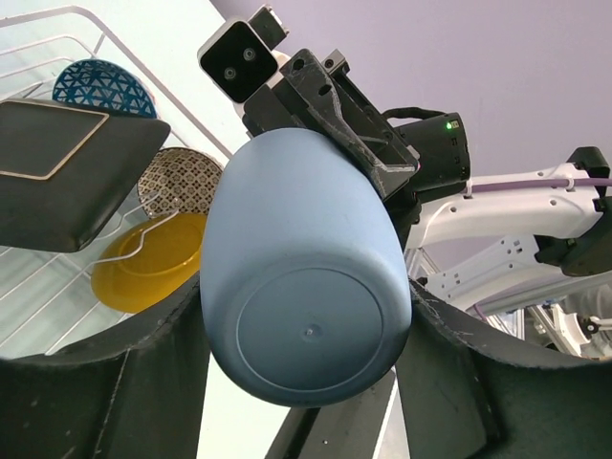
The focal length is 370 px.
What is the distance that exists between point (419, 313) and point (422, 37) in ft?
2.463

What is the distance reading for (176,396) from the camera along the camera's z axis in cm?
9.3

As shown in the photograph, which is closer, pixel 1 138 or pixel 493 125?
pixel 1 138

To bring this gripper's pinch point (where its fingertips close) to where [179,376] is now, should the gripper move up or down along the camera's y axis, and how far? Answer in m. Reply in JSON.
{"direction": "down", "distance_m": 0.019}

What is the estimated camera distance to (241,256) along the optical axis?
0.304ft

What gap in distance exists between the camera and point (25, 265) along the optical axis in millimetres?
364

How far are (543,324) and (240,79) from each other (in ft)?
4.856

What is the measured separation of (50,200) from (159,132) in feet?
0.429

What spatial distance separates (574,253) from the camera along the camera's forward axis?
0.395 metres

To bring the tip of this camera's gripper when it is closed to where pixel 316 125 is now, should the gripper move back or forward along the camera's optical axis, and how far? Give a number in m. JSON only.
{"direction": "forward", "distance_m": 0.053}

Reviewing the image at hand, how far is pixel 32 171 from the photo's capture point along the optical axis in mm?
294

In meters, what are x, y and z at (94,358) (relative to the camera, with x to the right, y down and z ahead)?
(-0.038, 0.022, 0.065)

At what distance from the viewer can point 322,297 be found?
94 millimetres

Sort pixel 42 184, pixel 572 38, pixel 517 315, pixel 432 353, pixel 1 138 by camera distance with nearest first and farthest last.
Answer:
pixel 432 353 < pixel 42 184 < pixel 1 138 < pixel 572 38 < pixel 517 315

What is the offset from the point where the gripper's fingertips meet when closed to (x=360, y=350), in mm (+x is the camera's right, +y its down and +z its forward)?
(16, 14, -48)

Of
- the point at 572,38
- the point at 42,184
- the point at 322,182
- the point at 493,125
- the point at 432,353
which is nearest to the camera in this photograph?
the point at 432,353

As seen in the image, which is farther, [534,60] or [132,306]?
[534,60]

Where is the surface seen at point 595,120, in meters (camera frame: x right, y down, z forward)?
(0.513, -0.200, 0.663)

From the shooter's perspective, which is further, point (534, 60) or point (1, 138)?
point (534, 60)

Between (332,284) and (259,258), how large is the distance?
1.9cm

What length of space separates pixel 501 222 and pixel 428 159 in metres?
0.129

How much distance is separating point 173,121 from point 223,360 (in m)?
0.542

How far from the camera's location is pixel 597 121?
2.175 feet

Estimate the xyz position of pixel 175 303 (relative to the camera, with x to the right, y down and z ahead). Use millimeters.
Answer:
(-38, 20, 105)

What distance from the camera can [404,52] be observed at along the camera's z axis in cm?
73.6

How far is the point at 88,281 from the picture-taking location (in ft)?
1.305

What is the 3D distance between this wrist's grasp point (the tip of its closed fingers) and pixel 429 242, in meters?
0.270
